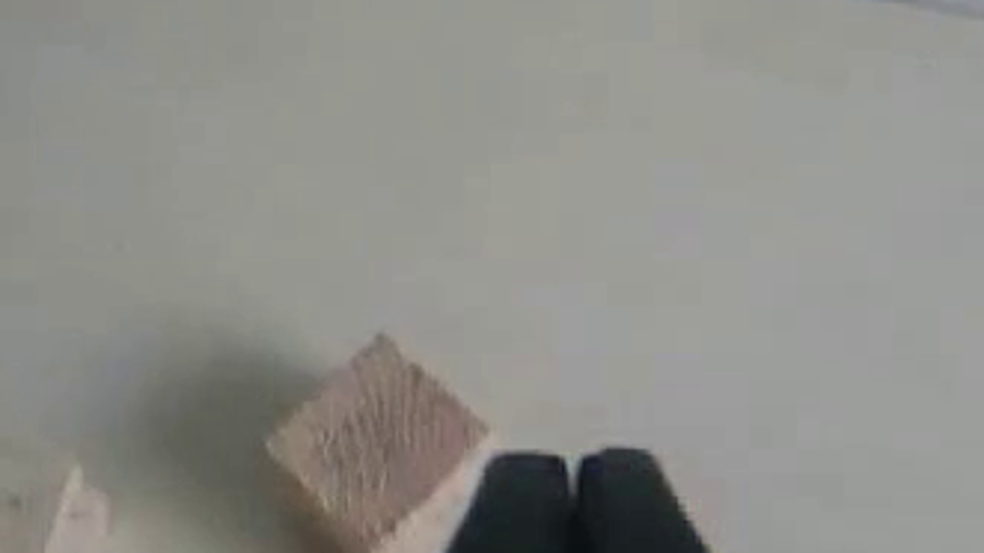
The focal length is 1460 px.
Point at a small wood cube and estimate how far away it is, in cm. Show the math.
Location: (384, 456)
Opposite edges: (327, 531), (460, 398)
Size in the image = √((460 − 327)² + (531 − 398)²) = 188 px
Actual size ≈ 5.3 cm
Distance = focal length × actual size / size in the image = 1460 × 5.3 / 188 = 41.2 cm
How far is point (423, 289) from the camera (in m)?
0.514
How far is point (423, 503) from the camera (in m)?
0.415
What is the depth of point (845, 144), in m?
0.535
